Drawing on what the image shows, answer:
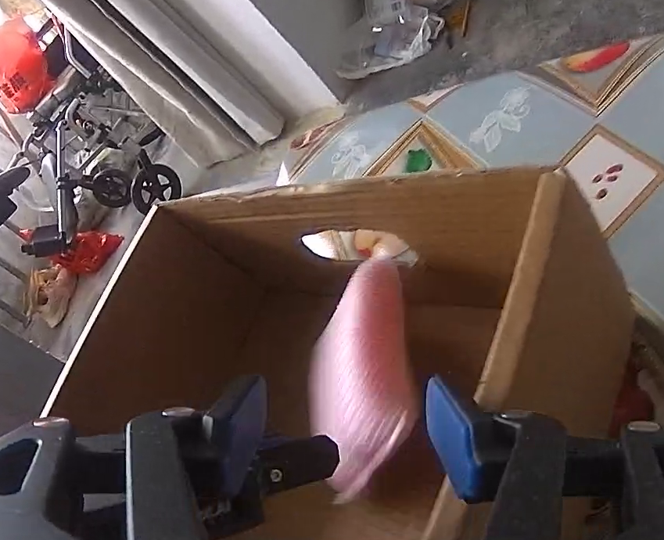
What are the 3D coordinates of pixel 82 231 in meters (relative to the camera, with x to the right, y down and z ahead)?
(-0.992, -0.148, 2.192)

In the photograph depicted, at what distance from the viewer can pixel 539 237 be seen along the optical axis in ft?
0.596

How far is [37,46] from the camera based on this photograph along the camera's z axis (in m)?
1.887

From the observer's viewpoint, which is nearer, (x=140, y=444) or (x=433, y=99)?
(x=140, y=444)

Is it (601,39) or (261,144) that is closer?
(601,39)

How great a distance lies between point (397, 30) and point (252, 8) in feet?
1.350

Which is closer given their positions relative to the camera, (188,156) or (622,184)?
(622,184)

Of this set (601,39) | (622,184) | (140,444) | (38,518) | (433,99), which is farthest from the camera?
(601,39)

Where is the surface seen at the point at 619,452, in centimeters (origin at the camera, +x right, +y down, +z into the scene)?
(4.5, 2.9, 8.2)

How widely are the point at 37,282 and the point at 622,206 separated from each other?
7.624ft

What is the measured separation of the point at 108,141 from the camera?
1.899m

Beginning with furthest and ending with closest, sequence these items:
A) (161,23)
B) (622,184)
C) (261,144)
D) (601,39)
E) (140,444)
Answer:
(261,144), (161,23), (601,39), (622,184), (140,444)

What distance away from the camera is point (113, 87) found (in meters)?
1.791

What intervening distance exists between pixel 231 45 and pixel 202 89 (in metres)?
0.183

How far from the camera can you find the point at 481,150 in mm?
441

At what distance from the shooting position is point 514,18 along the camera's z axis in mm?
1406

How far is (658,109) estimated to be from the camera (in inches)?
13.89

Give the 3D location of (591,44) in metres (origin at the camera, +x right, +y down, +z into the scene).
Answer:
(0.589, -0.509, 1.174)

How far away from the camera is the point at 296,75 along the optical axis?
162.4 centimetres

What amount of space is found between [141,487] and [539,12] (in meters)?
1.573

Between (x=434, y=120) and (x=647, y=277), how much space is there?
25.1 cm

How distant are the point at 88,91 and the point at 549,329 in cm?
195.3

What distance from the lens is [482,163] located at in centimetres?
43.4
